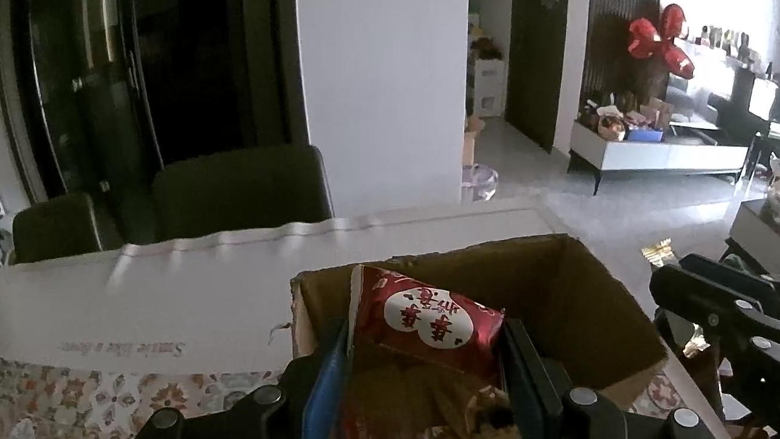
Should a centred tool travel towards or away from the left side of the frame to grab the box @ (581,317)?
(A) away from
(B) towards
-> A
Would nudging the camera rightward bring the box @ (581,317) closer to the middle of the view?
(A) no
(B) yes
-> B
